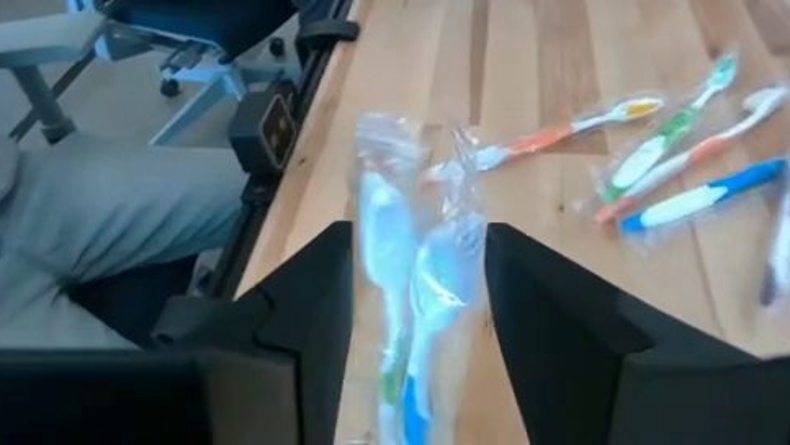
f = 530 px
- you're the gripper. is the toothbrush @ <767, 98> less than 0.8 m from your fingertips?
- yes
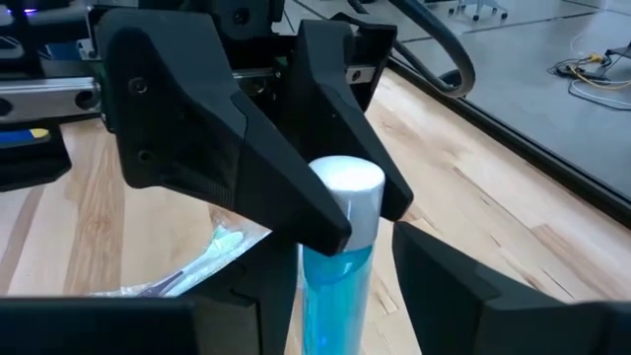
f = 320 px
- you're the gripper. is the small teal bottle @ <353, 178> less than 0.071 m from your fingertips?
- yes
